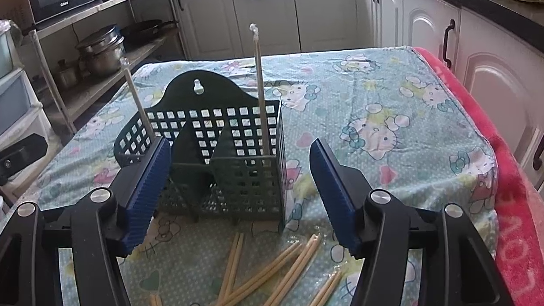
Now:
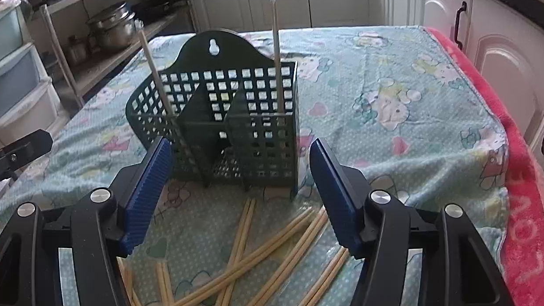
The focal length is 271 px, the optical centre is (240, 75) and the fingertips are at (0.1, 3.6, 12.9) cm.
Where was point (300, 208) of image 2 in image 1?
[287, 242]
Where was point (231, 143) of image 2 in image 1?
[217, 182]
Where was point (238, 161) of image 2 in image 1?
[226, 197]
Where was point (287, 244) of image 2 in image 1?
[276, 276]
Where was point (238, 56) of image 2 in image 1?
[223, 95]
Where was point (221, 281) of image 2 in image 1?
out of view
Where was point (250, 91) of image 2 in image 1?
[235, 129]
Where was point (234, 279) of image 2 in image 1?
out of view
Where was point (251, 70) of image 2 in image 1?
[236, 109]
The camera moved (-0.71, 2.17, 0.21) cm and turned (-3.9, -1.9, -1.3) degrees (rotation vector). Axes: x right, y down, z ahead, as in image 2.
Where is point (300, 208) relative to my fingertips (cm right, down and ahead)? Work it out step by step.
Match in image 1: (287, 242)
Lens distortion: too large to triangulate
Estimated depth ≈ 24.8 cm
Right of the camera ≈ 6.1 cm
Down from the camera ≈ 13.6 cm
From the fingertips = (right, down, depth) − fingertips = (6.1, 13.6, 24.8) − (0.1, 3.6, 12.9) = (6.0, 10.0, 11.9) cm
Would the fingertips close on that exact spot? no
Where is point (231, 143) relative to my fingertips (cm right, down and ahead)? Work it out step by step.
Match in image 1: (217, 182)
Lens distortion: too large to triangulate
Estimated depth ≈ 25.6 cm
Right of the camera = (x − centre x) × depth / focal length = (231 − 240) × 25.6 / 271 = -0.9 cm
Down from the camera = (y − centre y) × depth / focal length = (143 − 75) × 25.6 / 271 = 6.4 cm
From the fingertips = (right, down, depth) − fingertips = (-0.9, 6.4, 25.6) − (0.1, 3.6, 12.9) = (-1.0, 2.8, 12.7) cm
Would the fingertips close on that exact spot? no
